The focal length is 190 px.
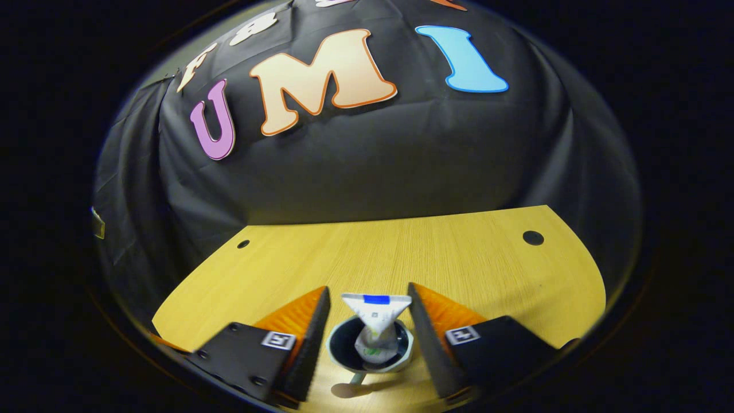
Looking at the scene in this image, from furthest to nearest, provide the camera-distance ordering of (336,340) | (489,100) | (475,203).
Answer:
(475,203) > (489,100) > (336,340)

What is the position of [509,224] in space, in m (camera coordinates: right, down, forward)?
(0.338, 0.036, 0.341)

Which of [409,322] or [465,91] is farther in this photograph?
[465,91]

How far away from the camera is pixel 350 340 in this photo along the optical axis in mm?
145

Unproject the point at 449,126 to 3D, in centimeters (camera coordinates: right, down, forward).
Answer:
(18.3, -21.4, 34.0)

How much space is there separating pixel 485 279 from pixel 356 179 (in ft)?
1.25

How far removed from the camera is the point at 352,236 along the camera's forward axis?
0.47 metres

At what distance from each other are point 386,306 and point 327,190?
1.389 ft

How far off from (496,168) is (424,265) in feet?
1.06

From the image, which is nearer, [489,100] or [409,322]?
[409,322]

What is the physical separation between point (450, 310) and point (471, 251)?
0.869ft

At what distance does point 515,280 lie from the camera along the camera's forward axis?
0.21 metres

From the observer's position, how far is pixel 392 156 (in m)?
0.41

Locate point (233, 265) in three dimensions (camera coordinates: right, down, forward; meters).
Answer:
(-0.408, 0.187, 0.430)

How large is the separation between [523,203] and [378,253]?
0.45 meters

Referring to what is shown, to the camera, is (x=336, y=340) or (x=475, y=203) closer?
(x=336, y=340)

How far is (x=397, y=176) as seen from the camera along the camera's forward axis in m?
0.43

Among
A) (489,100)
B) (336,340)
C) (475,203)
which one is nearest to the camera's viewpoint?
(336,340)

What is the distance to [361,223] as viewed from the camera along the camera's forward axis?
0.52 metres

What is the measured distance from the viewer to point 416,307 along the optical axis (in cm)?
11.2

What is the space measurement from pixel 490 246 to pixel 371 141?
36.5 cm

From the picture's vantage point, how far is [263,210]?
1.898ft

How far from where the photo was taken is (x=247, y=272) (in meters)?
0.39
